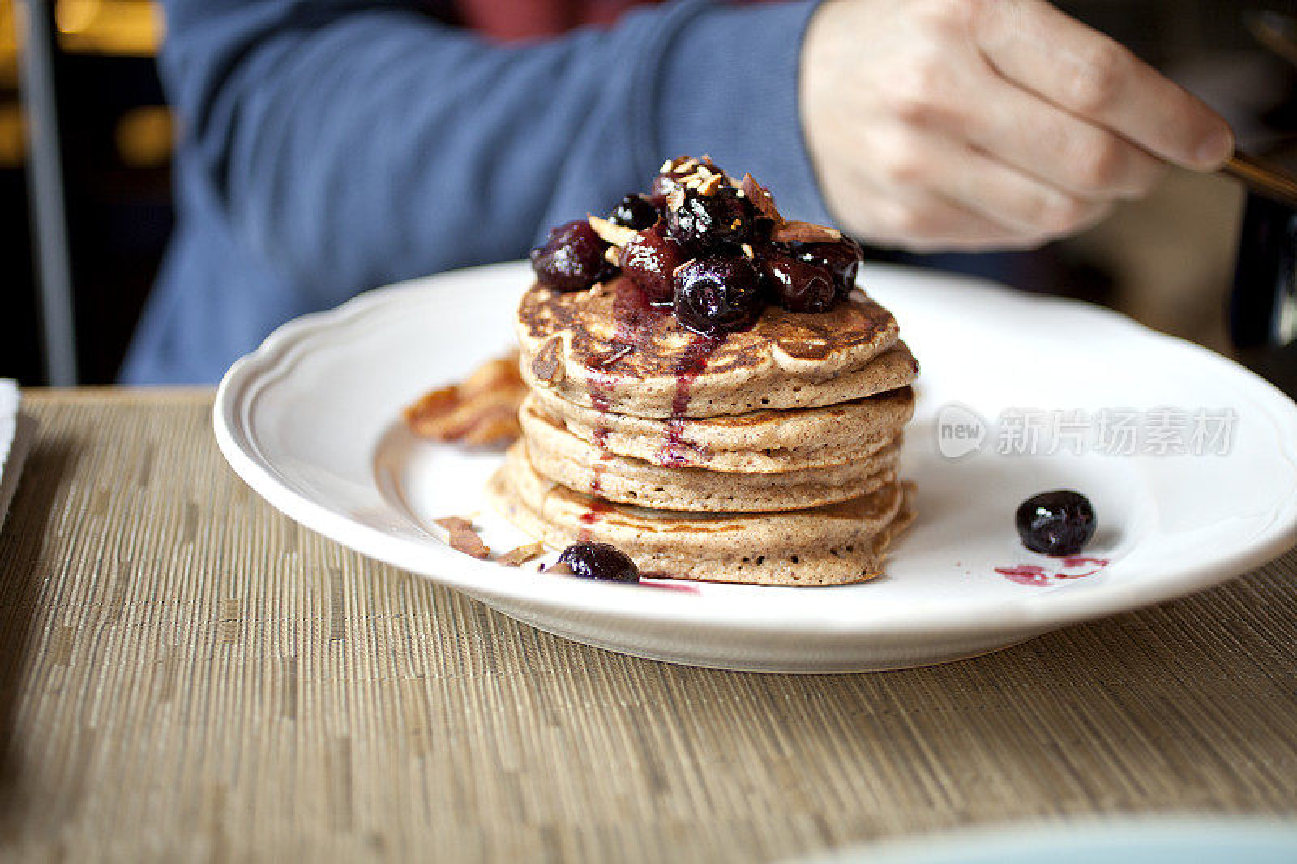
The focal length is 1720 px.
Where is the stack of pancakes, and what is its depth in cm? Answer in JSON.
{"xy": [710, 436], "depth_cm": 43.0}
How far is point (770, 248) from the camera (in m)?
0.455
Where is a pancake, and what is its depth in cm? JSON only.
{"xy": [710, 535], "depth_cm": 43.8}
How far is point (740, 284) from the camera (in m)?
0.434
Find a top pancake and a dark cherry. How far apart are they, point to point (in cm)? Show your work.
Top pancake: at (693, 365), depth ≈ 42.8 cm
Dark cherry: at (719, 294), depth ≈ 43.1 cm
Offset across the image ≈ 1.9 cm
Depth offset = 43.1 - 42.8 = 0.3 cm
Total distance = √(offset across the image² + depth offset²) = √(1.9² + 0.3²) = 1.9 cm
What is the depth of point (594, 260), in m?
0.470
